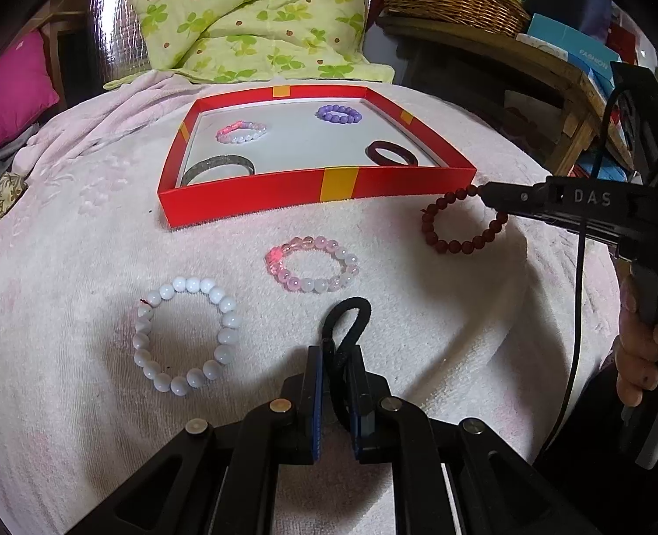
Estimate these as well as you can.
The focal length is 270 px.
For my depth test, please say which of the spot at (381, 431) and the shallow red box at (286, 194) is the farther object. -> The shallow red box at (286, 194)
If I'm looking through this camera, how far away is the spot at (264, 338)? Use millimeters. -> 129 mm
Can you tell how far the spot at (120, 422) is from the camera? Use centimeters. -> 8.8 cm
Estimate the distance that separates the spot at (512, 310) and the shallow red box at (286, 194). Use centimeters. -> 16.9 cm
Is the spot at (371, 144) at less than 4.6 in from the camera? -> Nope
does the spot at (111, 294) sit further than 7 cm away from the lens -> Yep
